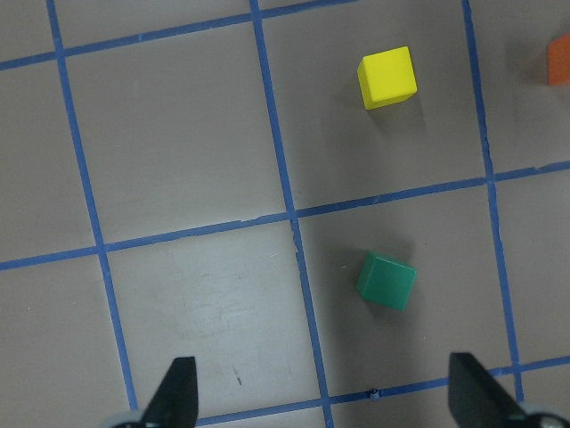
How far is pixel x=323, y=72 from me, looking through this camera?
49.0 centimetres
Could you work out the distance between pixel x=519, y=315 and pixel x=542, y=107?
25.2 centimetres
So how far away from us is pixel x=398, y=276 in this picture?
45.4 centimetres
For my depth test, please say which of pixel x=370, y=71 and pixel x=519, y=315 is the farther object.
pixel x=519, y=315
